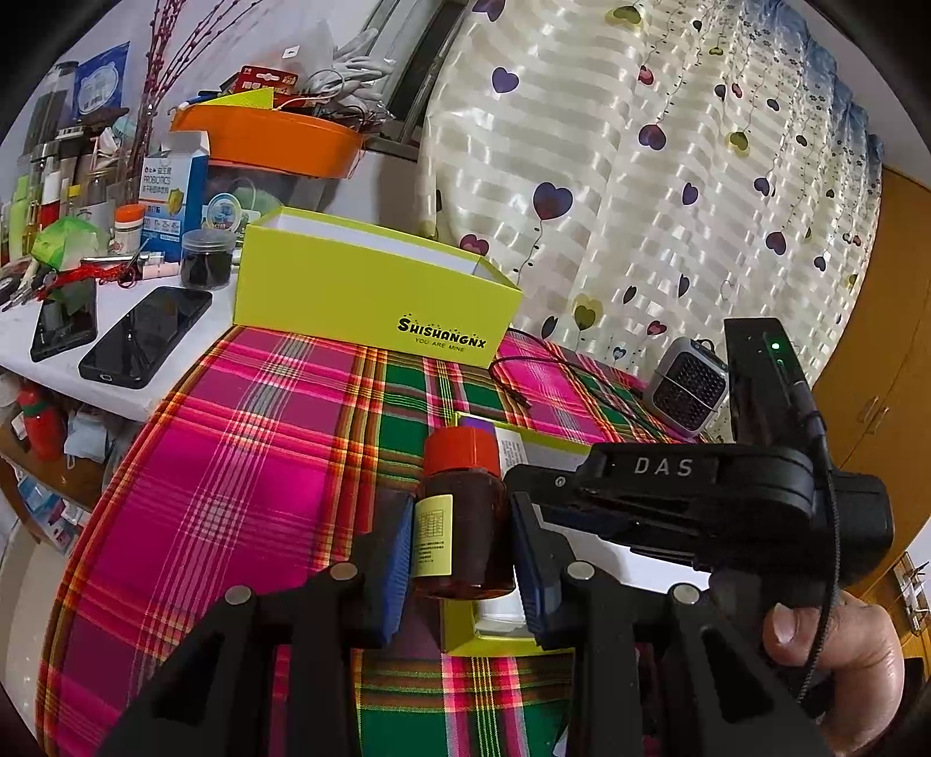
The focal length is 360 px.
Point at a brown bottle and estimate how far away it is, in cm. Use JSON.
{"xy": [464, 558], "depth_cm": 9.7}
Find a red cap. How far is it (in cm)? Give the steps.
Location: (451, 448)
Edges: (425, 451), (498, 452)
Apparent size = sqrt((498 - 425)**2 + (452 - 451)**2) = 73 px
Physical size ~ 2.5 cm
Distance from the camera = focal length * physical size / apparent size = 360 * 2.5 / 73 = 12.3 cm
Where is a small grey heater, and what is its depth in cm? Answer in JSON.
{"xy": [686, 390], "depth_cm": 45.8}
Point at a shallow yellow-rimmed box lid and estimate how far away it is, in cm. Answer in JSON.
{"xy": [315, 274], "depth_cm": 27.9}
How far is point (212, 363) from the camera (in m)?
0.230
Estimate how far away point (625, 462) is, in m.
0.112
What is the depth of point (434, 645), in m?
0.143
